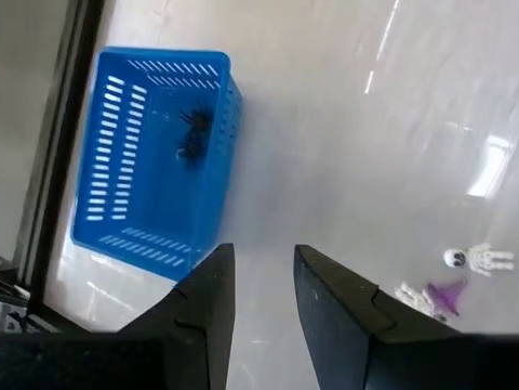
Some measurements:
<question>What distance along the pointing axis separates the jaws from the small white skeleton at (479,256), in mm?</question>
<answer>About 93 mm.</answer>
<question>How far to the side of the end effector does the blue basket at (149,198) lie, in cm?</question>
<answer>I'd say 8.5 cm left.</answer>
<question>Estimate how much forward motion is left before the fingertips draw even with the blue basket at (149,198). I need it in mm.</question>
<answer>Estimated 194 mm.</answer>
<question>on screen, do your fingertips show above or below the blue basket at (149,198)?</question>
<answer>The fingertips appear below the blue basket at (149,198) in the picture.</answer>
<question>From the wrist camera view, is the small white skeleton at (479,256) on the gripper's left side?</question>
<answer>No.</answer>
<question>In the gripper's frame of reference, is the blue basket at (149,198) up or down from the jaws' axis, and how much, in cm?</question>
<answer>Move the gripper 5.1 cm down.</answer>
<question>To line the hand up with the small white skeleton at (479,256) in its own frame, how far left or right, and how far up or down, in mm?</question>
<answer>You'd move 141 mm right and 51 mm down.</answer>
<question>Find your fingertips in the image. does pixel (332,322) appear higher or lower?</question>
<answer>In the image, pixel (332,322) appears lower than the fingertips.</answer>
